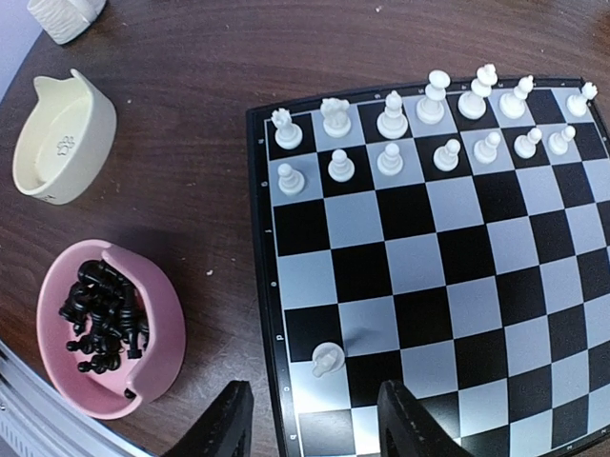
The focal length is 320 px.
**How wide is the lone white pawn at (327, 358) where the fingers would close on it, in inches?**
About 0.7 inches.

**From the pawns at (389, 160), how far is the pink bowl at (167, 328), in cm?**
About 16.9 centimetres.

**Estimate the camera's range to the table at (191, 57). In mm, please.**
About 266 millimetres.

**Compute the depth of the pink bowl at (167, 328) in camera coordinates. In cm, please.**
About 18.1 centimetres.

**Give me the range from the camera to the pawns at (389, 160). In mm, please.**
About 180 millimetres.

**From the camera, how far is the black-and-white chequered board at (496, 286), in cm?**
About 16.6 centimetres.

